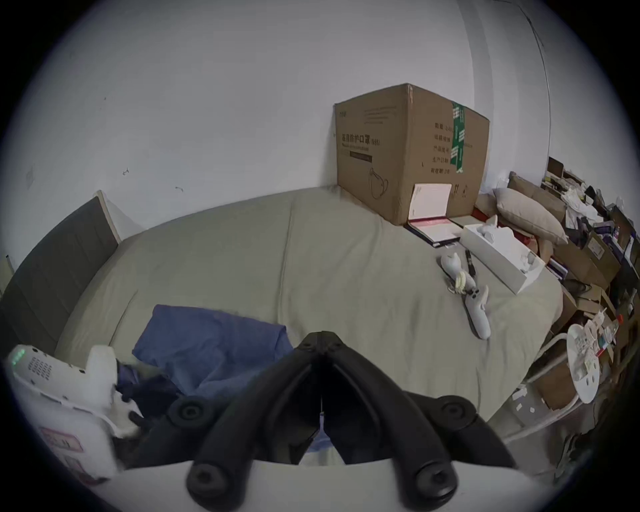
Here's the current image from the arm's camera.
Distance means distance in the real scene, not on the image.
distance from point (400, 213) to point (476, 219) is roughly 49.2 cm
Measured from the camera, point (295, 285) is 42.2 cm away.
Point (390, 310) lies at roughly 35.2 cm from the camera.
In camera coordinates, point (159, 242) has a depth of 66.1 cm.
